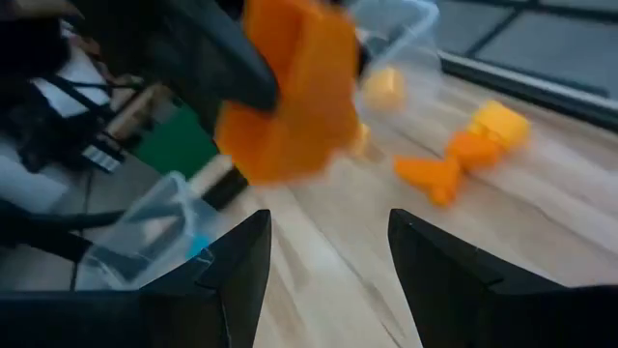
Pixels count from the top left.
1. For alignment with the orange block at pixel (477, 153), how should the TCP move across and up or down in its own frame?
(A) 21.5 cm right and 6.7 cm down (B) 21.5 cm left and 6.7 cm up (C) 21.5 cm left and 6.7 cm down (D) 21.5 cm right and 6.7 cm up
(A)
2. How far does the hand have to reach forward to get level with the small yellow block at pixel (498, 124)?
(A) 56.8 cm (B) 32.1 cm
(B)
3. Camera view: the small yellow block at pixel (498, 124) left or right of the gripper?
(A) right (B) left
(A)
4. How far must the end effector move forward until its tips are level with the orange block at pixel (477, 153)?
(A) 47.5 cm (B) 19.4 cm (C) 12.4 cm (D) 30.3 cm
(D)
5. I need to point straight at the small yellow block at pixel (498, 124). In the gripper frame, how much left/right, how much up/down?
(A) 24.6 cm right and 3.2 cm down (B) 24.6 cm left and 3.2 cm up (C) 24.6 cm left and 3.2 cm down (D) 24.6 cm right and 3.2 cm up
(A)
